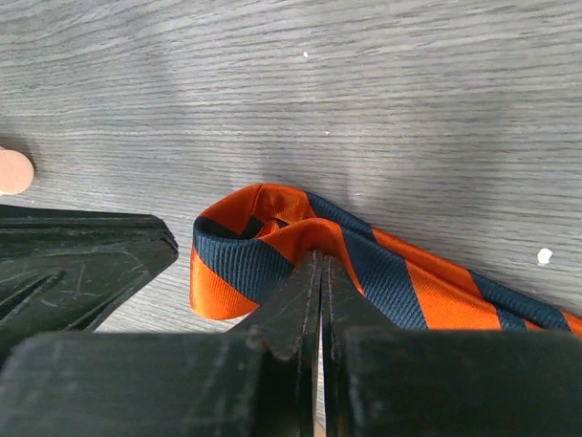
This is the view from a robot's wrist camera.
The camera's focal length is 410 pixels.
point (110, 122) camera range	20.2 cm
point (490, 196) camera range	11.7 cm
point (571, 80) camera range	9.6 cm
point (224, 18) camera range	14.5 cm
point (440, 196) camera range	12.6 cm
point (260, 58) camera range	14.3 cm
